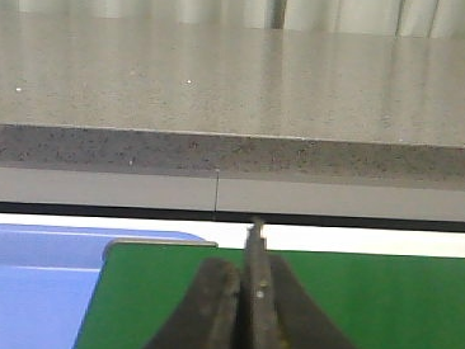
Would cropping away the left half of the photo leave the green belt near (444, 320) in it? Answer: yes
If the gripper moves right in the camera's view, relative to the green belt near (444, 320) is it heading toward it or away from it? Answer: toward it
